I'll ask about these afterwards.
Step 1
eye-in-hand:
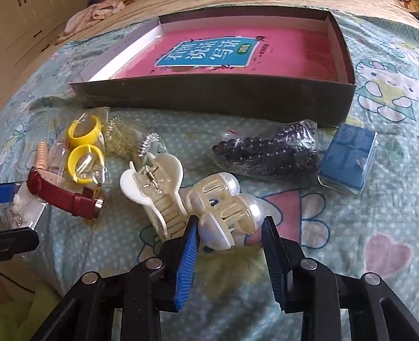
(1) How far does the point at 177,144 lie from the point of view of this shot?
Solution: 18.1 cm
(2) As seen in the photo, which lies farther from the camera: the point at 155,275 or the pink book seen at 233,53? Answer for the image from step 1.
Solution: the pink book seen at 233,53
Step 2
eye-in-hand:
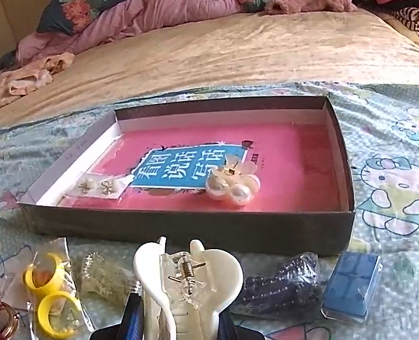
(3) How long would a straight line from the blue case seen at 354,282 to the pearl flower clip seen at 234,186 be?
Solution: 12.8 cm
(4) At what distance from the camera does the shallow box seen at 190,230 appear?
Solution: 23.5 cm
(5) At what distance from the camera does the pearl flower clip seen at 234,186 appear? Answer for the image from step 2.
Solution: 27.0 cm
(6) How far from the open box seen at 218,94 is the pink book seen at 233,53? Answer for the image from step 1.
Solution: 10.6 cm
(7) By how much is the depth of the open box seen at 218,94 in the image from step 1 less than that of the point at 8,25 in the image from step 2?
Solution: 224.0 cm
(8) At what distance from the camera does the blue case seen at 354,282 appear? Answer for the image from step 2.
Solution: 17.7 cm
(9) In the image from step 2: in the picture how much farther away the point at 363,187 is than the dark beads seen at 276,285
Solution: 8.5 cm
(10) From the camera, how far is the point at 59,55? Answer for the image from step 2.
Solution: 120.3 cm
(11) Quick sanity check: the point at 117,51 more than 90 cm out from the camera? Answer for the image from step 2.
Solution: yes
